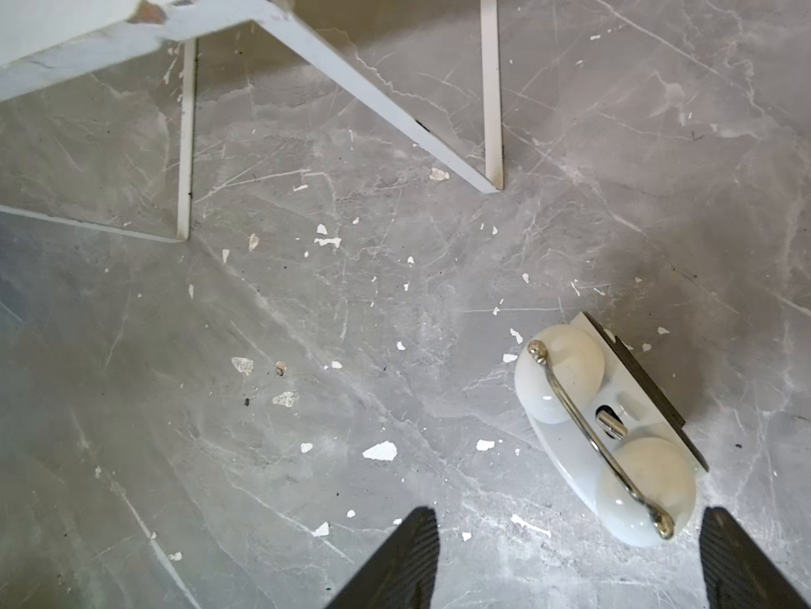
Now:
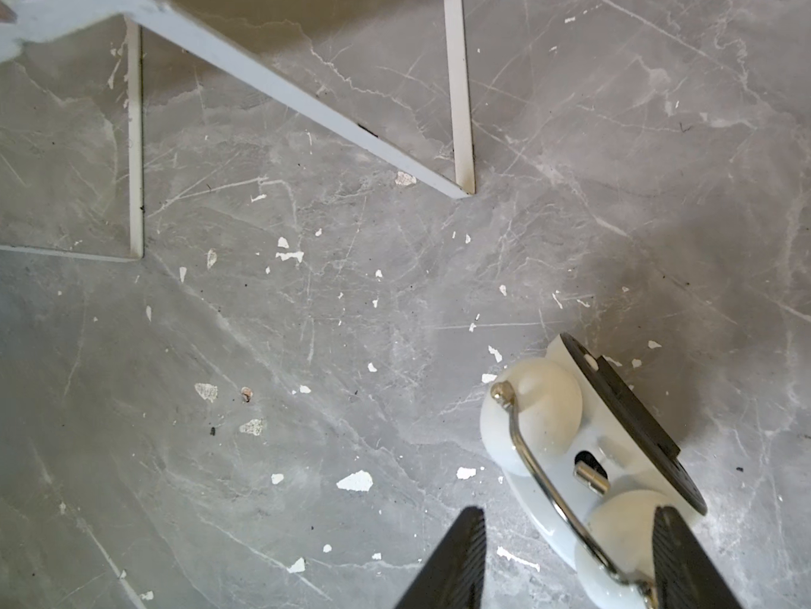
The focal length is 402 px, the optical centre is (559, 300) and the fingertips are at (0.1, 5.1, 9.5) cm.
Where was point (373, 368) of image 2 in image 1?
[401, 346]
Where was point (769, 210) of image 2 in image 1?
[771, 213]
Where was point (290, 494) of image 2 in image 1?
[318, 462]
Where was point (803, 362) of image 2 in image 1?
[798, 350]
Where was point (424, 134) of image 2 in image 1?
[458, 135]
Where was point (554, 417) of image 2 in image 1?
[580, 373]
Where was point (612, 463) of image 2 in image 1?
[628, 416]
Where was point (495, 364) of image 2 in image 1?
[516, 345]
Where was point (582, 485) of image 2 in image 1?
[604, 429]
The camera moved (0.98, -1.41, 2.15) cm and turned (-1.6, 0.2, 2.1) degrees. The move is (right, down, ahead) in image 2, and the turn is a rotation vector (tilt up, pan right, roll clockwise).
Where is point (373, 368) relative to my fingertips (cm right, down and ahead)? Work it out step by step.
Same point in image 1: (401, 346)
Lens distortion: small
Corrected for the turn = (401, 346) rotated by (1.6, -0.2, -2.1) degrees = (401, 340)
Disparity in x = 401 − 373 = 28 px
Pixels from centre = 401 − 559 = -158 px
Depth = (focal length × move right − pixels from centre × move ahead) ÷ disparity = (402 × 0.98 − (-158) × 2.15) ÷ 28 = (393.96 − (-339.7)) ÷ 28 = 733.66 ÷ 28 = 26.2 cm
Right of the camera ≈ -12.2 cm
Down from the camera ≈ 4.2 cm
Offset = (right, down, depth) − fingertips = (-12.2, 4.2, 26.2) − (0.1, 5.1, 9.5) = (-12.3, -0.9, 16.7) cm
If I closed now, would that point be between the fingertips? no
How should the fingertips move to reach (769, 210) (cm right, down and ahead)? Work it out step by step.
Same point in image 1: (771, 213)
Lens distortion: small
Corrected for the turn = (771, 213) rotated by (1.6, -0.2, -2.1) degrees = (767, 194)
Disparity in y = 194 − 210 = -16 px
Pixels from centre = 194 − 300 = -106 px
Depth = (focal length × move down − pixels from centre × move ahead) ÷ disparity = (402 × (-1.41) − (-106) × 2.15) ÷ (-16) = (-566.82 − (-227.9)) ÷ (-16) = -338.92 ÷ (-16) = 21.2 cm
Right of the camera ≈ 11.0 cm
Down from the camera ≈ -4.4 cm
Offset = (right, down, depth) − fingertips = (11.0, -4.4, 21.2) − (0.1, 5.1, 9.5) = (10.9, -9.5, 11.7) cm
If I closed now, would that point be between the fingertips? no
